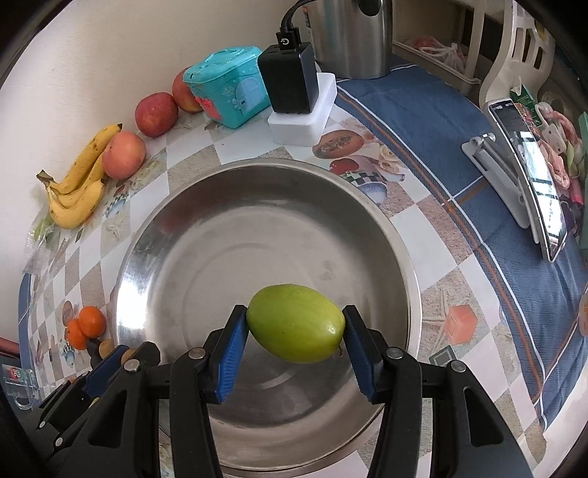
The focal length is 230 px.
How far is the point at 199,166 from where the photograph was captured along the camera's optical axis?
224 millimetres

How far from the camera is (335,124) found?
8.27 inches

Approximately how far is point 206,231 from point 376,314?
0.500ft

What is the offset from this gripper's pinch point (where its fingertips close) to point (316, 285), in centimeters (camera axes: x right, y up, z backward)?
(1.6, 1.3, -2.8)

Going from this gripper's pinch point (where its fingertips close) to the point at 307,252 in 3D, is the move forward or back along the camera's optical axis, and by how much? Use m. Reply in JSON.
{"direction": "forward", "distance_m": 0.037}

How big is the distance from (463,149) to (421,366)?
23.0 cm

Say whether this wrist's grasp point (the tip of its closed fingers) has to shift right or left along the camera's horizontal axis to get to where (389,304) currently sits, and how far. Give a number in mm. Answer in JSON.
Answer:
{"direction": "right", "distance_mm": 58}

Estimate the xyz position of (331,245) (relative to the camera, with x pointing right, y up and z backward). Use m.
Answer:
(0.028, 0.005, -0.163)

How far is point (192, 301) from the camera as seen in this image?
6.75 inches

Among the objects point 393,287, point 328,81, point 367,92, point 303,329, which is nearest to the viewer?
point 303,329

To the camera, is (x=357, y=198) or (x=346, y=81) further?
(x=346, y=81)

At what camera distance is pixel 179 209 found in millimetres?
178

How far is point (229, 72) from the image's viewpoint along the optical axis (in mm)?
166

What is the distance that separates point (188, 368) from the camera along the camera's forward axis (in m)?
0.064

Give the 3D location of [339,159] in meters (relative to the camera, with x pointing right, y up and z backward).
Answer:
(0.043, 0.086, -0.192)

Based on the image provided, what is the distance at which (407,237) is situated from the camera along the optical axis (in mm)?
156

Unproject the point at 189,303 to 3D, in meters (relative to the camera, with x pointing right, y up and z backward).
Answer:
(-0.086, -0.043, -0.171)

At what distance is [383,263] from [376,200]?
0.063m

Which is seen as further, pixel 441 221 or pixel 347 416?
pixel 441 221

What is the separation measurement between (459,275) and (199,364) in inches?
6.93

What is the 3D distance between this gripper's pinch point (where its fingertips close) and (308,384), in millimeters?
55

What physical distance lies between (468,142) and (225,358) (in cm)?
28.7

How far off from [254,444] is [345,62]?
0.425 m

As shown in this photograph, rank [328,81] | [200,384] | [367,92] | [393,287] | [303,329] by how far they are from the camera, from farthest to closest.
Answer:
[367,92] > [328,81] > [393,287] > [303,329] > [200,384]

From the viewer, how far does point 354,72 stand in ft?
0.769

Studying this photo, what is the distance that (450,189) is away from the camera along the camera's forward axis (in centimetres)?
16.2
